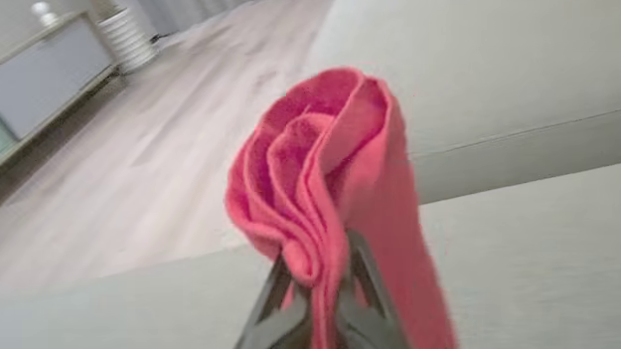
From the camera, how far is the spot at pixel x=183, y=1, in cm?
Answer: ~385 centimeters.
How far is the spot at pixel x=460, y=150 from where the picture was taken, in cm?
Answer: ~53 centimeters.
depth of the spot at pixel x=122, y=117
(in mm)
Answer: ~2566 millimeters.
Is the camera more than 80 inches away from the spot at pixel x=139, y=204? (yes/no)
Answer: No.
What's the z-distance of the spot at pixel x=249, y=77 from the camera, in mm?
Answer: ~2217 millimeters.
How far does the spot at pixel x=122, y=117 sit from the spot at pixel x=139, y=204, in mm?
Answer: ~1118 millimeters.
